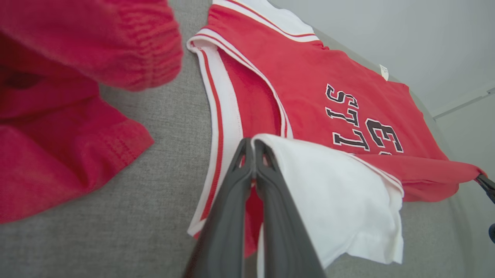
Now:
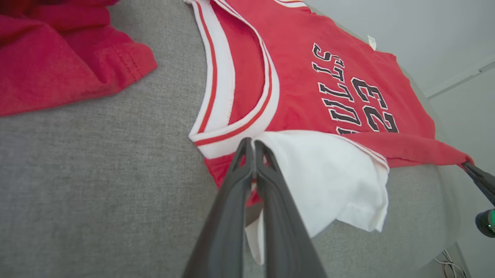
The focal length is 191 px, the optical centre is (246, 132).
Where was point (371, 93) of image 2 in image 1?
[386, 135]
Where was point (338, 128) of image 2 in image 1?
hidden
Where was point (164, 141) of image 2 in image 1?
[158, 239]
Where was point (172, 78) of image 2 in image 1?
[171, 153]
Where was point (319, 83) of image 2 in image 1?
[334, 133]
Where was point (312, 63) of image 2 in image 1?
[326, 109]
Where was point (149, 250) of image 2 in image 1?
out of view
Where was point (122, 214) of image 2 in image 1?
out of view
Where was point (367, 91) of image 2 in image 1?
[381, 133]
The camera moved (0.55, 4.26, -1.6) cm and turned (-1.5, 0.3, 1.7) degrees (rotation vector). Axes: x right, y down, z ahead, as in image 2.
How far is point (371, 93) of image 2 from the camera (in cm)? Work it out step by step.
Same point in image 1: (386, 135)
Lens distortion: small
Corrected for the turn = (386, 135) rotated by (1.5, -0.3, -1.7) degrees = (384, 126)
Disparity in y = 126 − 93 = 33 px
Pixels from centre = 126 − 132 = -6 px
Depth = (focal length × move down − pixels from centre × move ahead) ÷ disparity = (191 × 4.26 − (-6) × (-1.6)) ÷ 33 = (813.66 − 9.6) ÷ 33 = 804.06 ÷ 33 = 24.4 cm
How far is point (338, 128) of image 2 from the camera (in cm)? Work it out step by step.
Same point in image 1: hidden, so can't triangulate
Estimated depth ≈ 17.4 cm
